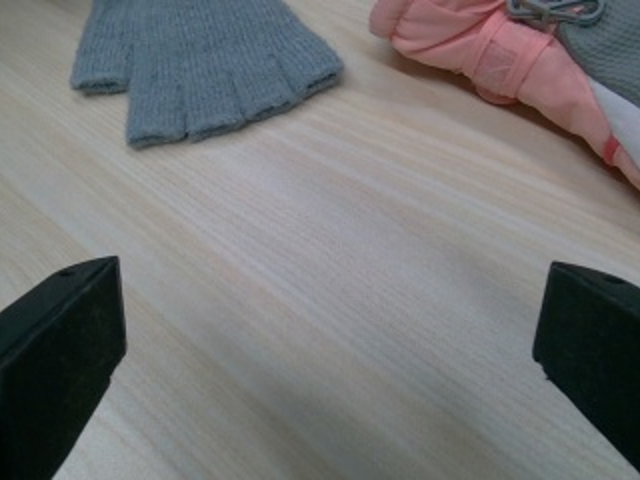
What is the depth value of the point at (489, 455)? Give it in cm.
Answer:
11.8 cm.
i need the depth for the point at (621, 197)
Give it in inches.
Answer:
6.1 in.
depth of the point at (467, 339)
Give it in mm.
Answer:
133 mm.
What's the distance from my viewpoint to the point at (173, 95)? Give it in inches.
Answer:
7.1 in.
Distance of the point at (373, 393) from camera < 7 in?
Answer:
Yes.
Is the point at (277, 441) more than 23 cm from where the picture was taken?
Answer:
No.
